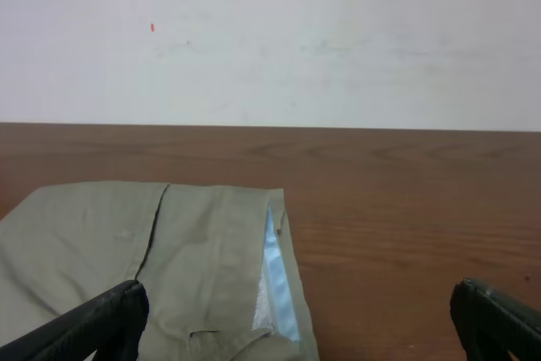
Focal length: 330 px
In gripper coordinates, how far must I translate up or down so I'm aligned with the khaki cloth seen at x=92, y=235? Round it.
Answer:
Shift 0.10m down.
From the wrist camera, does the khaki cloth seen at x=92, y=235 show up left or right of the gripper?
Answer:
Left, that's it.
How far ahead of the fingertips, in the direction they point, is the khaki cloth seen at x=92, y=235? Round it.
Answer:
0.17m ahead.
